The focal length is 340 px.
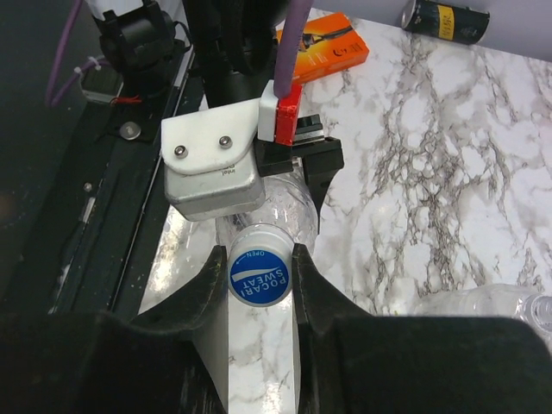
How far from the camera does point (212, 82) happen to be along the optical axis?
0.705 feet

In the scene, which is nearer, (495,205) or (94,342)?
(94,342)

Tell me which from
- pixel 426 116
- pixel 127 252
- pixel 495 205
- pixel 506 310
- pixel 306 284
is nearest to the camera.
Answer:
pixel 306 284

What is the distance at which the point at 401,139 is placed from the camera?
555mm

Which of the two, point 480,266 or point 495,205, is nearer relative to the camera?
point 480,266

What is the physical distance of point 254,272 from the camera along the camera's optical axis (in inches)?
5.32

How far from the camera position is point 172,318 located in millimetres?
74

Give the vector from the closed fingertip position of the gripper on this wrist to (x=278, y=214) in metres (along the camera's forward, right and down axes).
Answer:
(0.026, 0.006, -0.017)

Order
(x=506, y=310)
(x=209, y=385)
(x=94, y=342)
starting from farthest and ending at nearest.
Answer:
(x=506, y=310) → (x=209, y=385) → (x=94, y=342)

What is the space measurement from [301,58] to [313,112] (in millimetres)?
95

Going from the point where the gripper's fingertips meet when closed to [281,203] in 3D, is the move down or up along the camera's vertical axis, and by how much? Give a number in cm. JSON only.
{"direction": "up", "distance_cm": 2.2}

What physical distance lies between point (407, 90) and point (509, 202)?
251mm

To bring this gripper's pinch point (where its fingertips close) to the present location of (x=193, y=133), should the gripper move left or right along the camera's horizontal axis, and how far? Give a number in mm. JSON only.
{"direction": "left", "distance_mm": 32}

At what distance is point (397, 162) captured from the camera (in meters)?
0.538

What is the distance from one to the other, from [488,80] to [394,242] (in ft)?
1.270

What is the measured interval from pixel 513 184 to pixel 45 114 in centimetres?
74.0

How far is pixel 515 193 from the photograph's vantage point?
54.4 cm

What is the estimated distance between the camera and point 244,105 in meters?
0.152

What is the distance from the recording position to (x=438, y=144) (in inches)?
22.04

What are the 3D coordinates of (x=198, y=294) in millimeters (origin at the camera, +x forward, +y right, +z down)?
(92, -22, 23)

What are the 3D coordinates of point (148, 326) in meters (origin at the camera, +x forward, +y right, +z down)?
(0.068, -0.026, 0.024)

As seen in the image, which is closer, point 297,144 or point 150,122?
point 297,144

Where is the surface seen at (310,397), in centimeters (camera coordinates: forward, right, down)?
(6.4, 0.6, 3.6)

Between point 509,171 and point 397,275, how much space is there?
281 millimetres

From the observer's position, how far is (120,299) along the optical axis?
0.426m

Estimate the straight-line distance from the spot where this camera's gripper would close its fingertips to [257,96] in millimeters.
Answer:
108

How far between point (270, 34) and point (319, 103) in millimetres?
381
